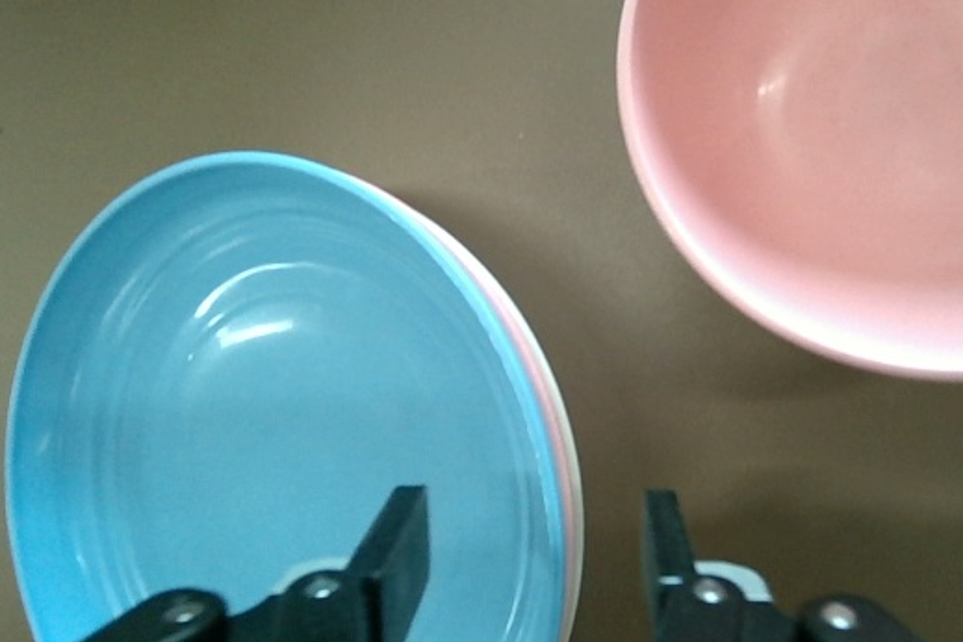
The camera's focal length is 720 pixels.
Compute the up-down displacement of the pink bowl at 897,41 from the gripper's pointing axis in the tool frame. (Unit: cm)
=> Up by 11.6 cm
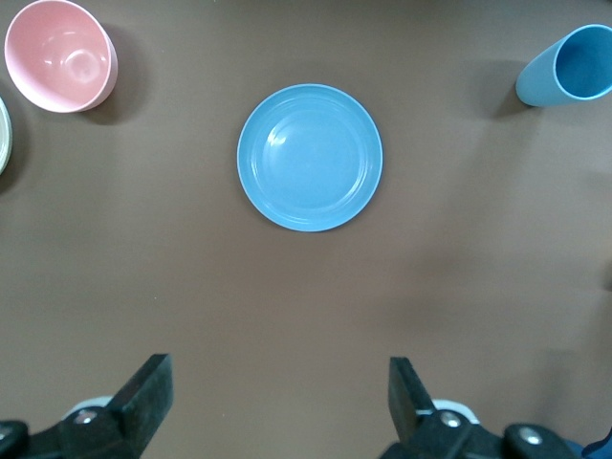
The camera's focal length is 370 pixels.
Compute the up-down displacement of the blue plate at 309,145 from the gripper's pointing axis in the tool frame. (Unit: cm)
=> Up by 13.7 cm
